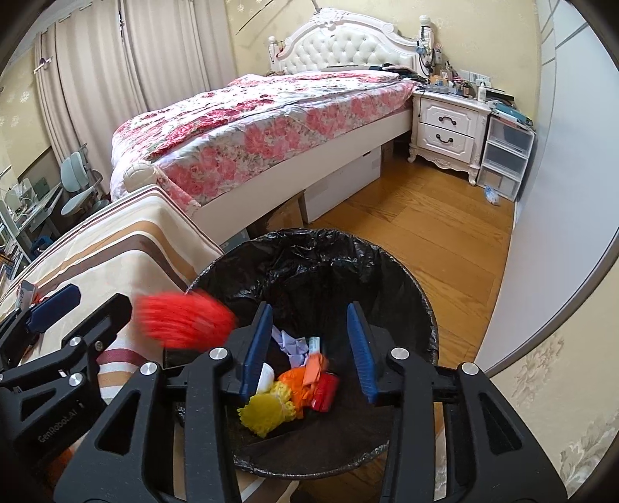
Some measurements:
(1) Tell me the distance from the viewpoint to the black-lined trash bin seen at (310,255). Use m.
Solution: 0.29m
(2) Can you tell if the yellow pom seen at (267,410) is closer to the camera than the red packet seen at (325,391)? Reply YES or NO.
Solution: YES
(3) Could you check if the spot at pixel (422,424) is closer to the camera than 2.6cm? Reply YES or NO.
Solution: NO
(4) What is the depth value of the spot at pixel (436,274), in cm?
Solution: 88cm
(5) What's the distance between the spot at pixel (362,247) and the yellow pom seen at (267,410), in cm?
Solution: 21cm
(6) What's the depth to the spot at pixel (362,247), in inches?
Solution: 11in
